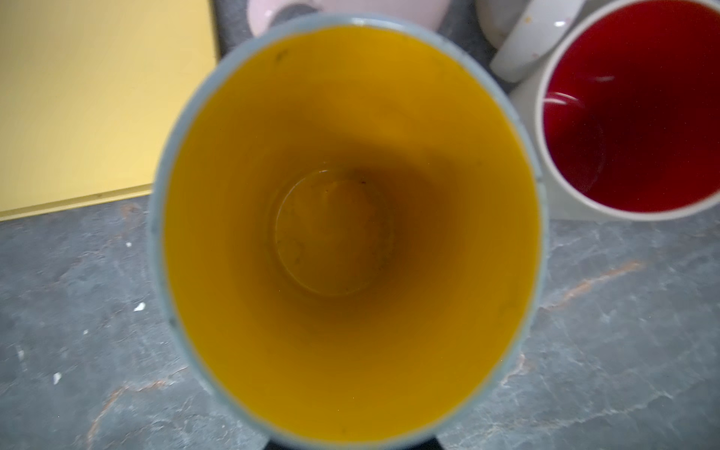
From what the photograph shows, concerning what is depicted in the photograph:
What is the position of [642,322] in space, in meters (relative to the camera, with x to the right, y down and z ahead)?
(0.199, 0.063, 0.171)

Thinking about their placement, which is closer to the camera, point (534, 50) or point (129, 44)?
point (534, 50)

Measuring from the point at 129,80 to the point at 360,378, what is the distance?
0.949 ft

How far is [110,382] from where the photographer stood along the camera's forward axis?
0.235 metres

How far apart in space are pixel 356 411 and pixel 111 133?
0.960 feet

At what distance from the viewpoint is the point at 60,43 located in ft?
0.742

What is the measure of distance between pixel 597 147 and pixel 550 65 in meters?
0.106

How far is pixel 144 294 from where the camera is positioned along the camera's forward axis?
0.743 feet

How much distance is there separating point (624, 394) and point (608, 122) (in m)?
0.174

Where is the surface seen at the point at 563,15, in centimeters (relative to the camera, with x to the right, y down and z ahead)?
(8.1, -7.4, 9.6)

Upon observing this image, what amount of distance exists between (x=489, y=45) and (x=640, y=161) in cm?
11.3

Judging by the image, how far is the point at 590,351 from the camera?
6.96 inches

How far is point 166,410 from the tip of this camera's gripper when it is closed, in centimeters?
23.9

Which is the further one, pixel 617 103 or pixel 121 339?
pixel 121 339

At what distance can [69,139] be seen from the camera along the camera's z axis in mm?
229

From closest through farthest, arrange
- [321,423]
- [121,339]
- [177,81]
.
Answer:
[321,423], [177,81], [121,339]

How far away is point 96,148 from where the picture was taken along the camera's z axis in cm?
22.5

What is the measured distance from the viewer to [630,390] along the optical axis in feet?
0.570

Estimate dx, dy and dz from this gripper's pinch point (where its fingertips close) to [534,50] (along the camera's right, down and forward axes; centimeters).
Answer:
(7.5, -11.7, 0.8)

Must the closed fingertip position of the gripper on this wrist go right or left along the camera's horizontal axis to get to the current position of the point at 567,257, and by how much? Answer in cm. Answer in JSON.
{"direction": "right", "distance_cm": 15.3}

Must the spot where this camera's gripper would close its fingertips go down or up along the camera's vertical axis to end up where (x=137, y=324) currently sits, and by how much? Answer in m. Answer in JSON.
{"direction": "down", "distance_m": 0.035}

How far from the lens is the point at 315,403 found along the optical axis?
0.197 feet

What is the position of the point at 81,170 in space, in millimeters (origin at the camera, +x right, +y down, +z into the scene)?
(-246, -46, 228)

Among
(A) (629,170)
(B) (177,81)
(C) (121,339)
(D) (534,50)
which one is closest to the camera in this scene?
(D) (534,50)

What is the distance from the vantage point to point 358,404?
0.206 ft

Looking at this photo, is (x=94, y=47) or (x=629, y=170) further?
(x=94, y=47)

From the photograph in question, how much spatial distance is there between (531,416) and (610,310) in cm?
9.0
